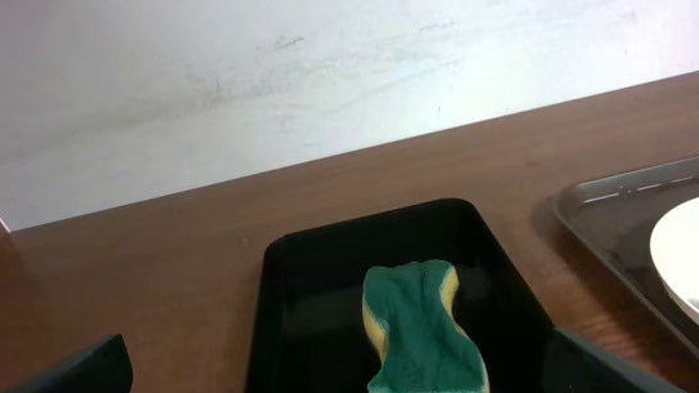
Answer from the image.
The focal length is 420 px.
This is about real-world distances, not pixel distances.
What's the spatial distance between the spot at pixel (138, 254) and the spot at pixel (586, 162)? Just about 53.0cm.
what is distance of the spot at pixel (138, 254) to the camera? Looks like 50.2cm.
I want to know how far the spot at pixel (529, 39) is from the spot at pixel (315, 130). approx 31.7cm
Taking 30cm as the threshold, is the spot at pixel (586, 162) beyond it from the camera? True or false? True.
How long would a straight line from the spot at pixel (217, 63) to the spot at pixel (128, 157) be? Estimated: 20.0cm.
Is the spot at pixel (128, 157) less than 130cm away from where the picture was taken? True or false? True.
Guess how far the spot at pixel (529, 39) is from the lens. I'd say 57.3cm.
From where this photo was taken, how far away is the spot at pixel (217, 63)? I'd say 55.8cm.
